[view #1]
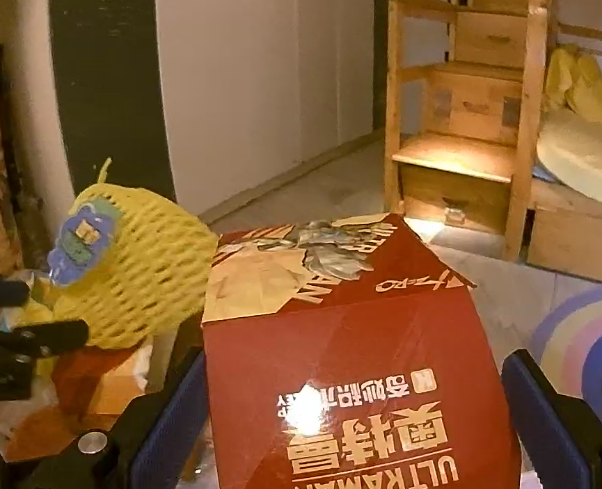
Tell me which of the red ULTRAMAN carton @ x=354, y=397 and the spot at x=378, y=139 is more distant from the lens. spot at x=378, y=139
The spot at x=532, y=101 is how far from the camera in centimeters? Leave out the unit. 102.3
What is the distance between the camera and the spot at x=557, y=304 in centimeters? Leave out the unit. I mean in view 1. 102.7
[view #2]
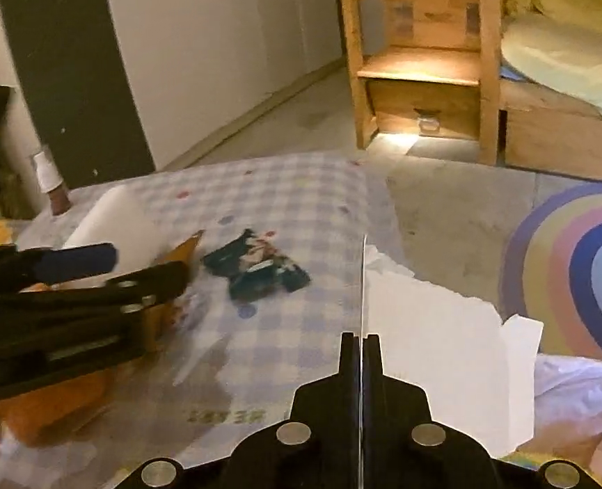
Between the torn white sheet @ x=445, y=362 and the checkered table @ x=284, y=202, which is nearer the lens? torn white sheet
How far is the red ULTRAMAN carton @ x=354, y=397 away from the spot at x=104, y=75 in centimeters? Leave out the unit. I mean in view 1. 127.0
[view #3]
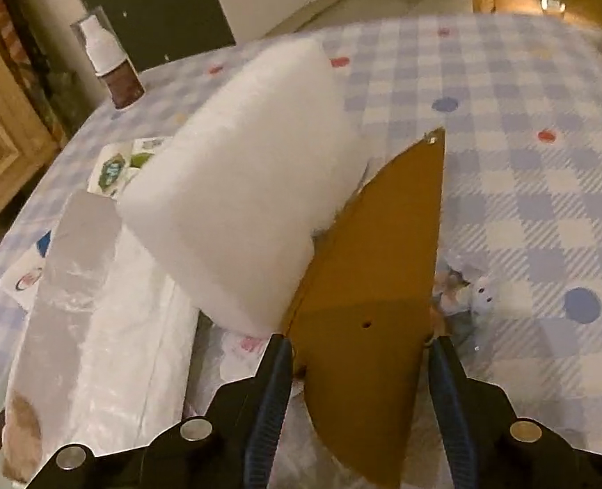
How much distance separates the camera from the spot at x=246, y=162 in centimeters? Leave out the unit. 13.3
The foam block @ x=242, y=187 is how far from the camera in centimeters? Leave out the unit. 13.2
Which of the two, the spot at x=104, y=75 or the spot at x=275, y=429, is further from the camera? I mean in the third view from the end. spot at x=104, y=75
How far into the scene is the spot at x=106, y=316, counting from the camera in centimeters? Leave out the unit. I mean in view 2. 14.5
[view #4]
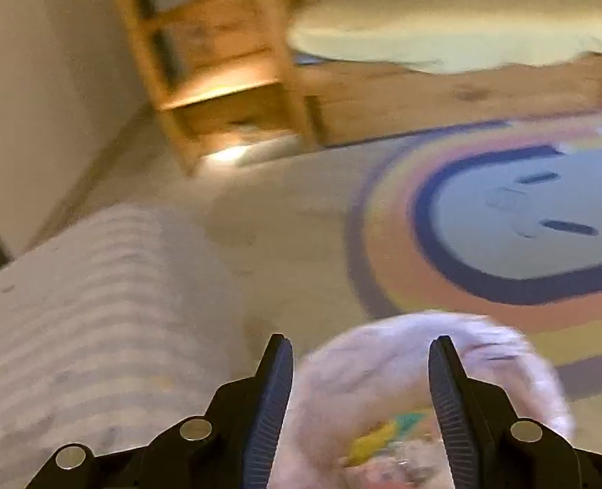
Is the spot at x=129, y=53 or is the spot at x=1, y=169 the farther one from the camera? spot at x=129, y=53
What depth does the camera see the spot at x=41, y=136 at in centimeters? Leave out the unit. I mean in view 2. 105.9
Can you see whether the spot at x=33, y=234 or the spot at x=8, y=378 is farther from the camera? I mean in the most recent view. spot at x=33, y=234
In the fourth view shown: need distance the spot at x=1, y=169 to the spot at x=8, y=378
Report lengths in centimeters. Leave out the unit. 130.5
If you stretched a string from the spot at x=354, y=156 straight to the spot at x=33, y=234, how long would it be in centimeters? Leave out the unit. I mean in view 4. 121.5
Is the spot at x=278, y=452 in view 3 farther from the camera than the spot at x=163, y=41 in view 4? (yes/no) no
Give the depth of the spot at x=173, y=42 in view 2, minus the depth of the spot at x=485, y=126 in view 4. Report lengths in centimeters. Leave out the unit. 18.6
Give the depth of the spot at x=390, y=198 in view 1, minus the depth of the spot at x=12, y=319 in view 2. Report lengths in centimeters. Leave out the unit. 134.5
